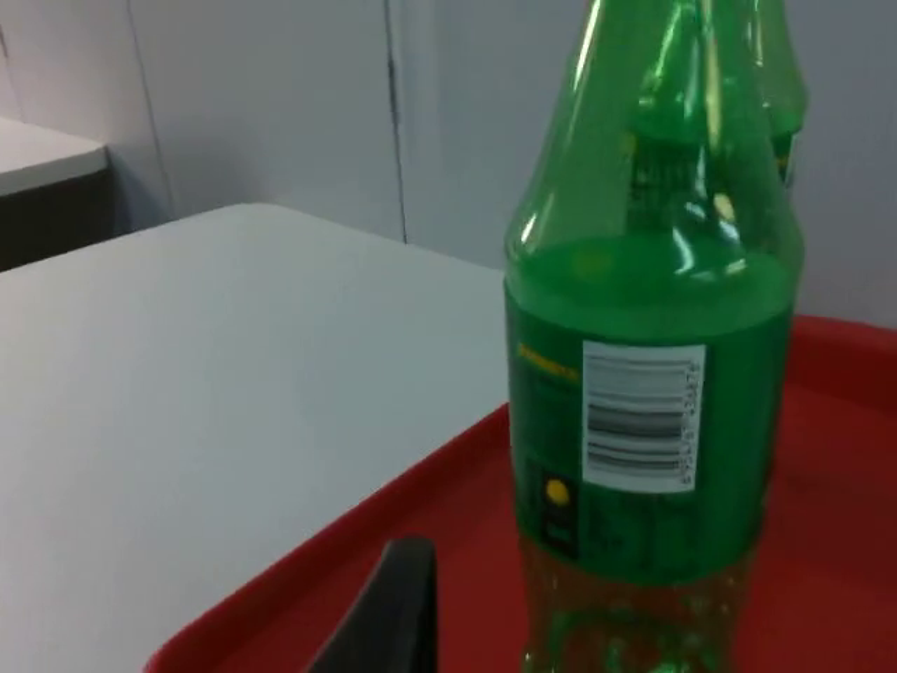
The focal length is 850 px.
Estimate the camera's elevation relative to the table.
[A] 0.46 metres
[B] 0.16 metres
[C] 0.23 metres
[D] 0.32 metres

C

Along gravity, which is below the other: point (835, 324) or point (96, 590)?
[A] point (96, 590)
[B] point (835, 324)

A

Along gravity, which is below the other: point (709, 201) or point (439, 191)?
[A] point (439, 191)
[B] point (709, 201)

A

